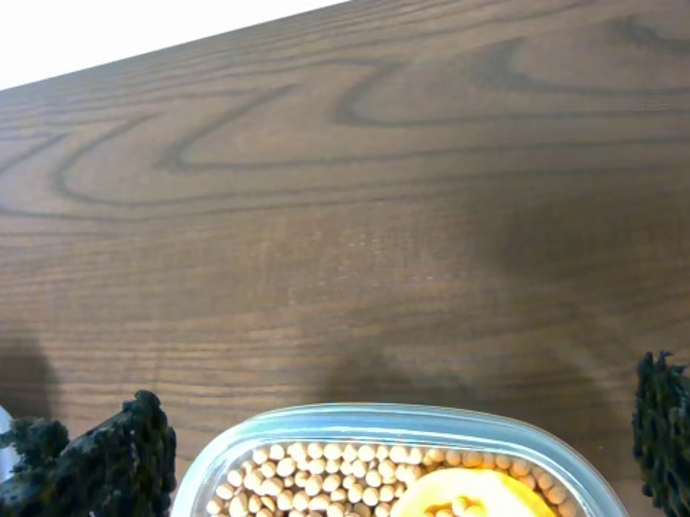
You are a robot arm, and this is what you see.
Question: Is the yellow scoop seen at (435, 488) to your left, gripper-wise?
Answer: no

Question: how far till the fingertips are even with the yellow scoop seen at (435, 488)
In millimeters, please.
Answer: 49 mm.

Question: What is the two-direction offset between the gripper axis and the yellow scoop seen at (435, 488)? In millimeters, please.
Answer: Right 19 mm / down 78 mm.

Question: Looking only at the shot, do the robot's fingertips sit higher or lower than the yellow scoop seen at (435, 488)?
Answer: Higher.

